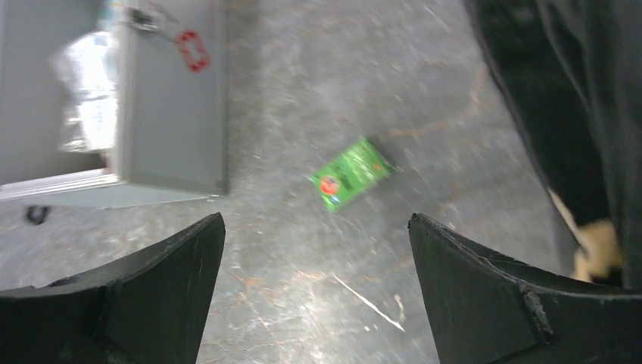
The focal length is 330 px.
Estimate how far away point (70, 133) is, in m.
0.309
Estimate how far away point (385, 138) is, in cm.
27.2
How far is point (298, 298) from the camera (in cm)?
27.9
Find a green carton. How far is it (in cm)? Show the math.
Location: (359, 167)
Edges: (322, 196), (379, 153)
Size in the image = √((379 - 322)² + (196 - 153)²) = 71 px
True size ≈ 5.7 cm
Distance = focal length × true size / size in the image = 330 × 5.7 / 71 = 26.5 cm
